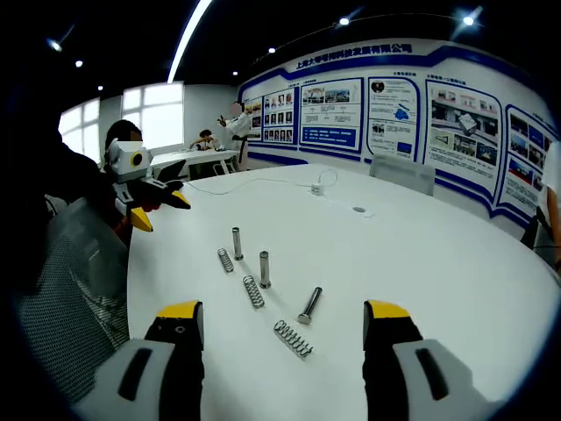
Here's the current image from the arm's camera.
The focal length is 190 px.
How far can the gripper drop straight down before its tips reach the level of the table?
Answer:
9.3 centimetres
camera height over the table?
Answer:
20.2 centimetres
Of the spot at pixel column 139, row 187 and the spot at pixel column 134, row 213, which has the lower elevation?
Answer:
the spot at pixel column 134, row 213
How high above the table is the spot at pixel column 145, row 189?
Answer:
12.7 centimetres
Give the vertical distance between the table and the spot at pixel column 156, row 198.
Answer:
10.8 centimetres
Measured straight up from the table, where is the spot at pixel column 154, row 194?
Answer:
11.7 centimetres
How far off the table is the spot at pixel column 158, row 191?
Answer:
12.1 centimetres
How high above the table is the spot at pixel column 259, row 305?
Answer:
0.0 centimetres
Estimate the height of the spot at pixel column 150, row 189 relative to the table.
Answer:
12.6 centimetres
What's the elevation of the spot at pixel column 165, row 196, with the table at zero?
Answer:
11.1 centimetres
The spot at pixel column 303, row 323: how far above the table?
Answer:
0.0 centimetres
